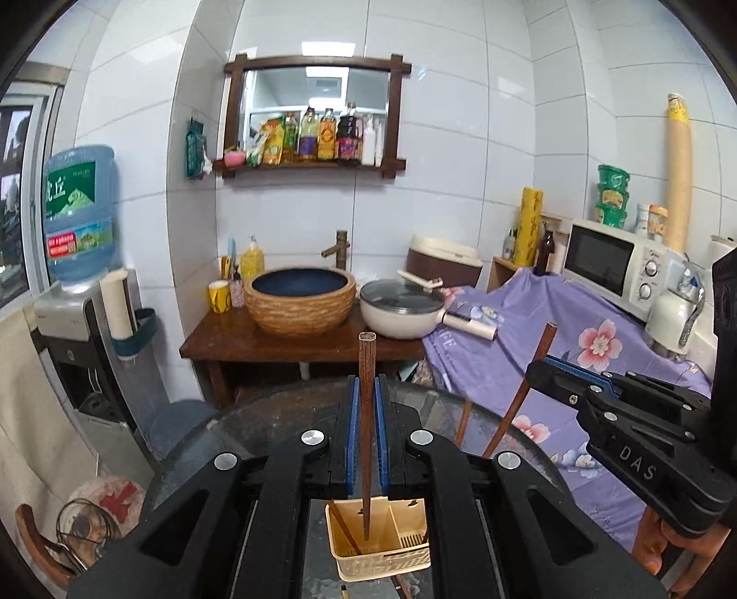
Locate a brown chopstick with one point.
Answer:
(366, 369)

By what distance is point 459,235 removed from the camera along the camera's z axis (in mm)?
1229

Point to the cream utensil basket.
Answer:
(383,560)

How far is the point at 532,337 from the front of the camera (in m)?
0.851

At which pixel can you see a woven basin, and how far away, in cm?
(300,300), 79.0 cm

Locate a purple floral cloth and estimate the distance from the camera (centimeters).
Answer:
(516, 350), 80.0 centimeters

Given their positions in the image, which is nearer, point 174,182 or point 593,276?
point 174,182

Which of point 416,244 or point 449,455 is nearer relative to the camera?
point 449,455

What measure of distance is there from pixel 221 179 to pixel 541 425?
4.803ft

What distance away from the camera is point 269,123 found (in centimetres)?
86.5

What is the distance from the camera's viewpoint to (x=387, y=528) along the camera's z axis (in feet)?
0.868

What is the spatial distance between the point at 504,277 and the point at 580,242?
46.0cm

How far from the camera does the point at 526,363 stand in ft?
2.521

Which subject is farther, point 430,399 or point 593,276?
point 593,276

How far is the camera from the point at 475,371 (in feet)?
2.728

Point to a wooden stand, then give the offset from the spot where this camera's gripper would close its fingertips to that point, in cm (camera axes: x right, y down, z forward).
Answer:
(231, 341), offset (-44.1, 6.7, 70.0)

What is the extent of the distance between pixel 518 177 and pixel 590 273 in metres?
0.636

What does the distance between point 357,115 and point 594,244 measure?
99.8cm

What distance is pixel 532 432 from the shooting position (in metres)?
0.673

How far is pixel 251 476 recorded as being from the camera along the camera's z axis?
0.212 ft

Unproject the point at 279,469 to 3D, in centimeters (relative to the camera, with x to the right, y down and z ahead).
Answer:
(-2.3, 4.1, 6.3)

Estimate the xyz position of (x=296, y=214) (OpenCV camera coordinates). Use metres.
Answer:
(-0.296, -0.395, 1.092)

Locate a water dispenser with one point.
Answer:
(79, 299)
